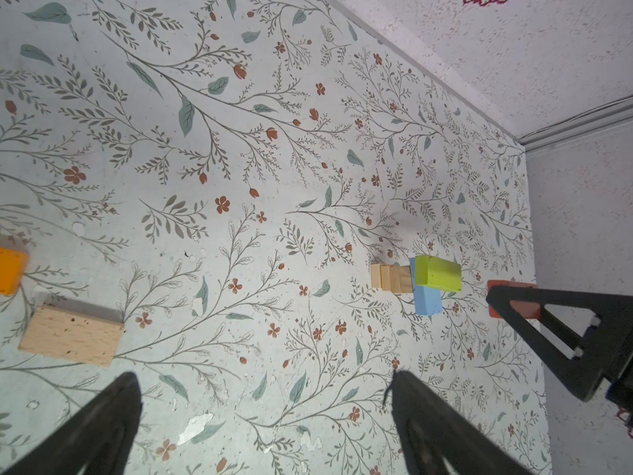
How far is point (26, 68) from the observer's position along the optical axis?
0.585 ft

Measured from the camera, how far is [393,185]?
433mm

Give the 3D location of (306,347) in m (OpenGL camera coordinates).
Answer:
(-0.015, -0.116, -0.305)

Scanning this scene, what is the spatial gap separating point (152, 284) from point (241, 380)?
0.122 m

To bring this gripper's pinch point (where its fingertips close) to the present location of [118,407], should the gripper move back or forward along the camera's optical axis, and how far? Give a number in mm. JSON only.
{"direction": "back", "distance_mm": 19}

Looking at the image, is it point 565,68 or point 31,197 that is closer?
point 31,197

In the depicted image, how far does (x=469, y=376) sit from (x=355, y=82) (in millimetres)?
471

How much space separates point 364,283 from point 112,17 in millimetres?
386

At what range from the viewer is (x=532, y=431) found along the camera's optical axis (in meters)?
0.577

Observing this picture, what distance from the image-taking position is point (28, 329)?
0.155m

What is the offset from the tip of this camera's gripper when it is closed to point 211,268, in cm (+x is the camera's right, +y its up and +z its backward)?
(-8.7, 2.1, -15.8)

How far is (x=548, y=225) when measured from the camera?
73.2 cm

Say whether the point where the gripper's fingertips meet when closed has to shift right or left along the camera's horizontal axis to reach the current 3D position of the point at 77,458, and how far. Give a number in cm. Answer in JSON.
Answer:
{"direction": "left", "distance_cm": 4.0}

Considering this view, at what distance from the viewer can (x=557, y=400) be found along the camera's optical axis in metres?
0.642

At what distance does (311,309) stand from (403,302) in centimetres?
16.2

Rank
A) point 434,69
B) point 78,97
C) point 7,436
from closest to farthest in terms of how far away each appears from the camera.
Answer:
point 7,436, point 78,97, point 434,69

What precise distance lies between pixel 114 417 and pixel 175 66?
293mm

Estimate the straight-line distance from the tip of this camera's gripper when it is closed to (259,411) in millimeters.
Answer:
209

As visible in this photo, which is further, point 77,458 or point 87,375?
point 87,375

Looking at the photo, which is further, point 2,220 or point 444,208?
point 444,208

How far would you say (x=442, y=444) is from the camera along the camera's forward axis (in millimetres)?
79

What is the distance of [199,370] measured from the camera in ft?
0.766

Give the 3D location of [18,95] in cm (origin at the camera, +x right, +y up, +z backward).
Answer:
(-23.6, 10.6, -17.3)

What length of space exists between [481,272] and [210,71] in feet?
1.782

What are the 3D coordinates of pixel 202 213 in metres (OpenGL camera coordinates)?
(-0.114, 0.022, -0.252)

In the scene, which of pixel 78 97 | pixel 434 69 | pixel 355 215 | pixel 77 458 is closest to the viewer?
pixel 77 458

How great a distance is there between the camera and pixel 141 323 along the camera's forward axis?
20.9 centimetres
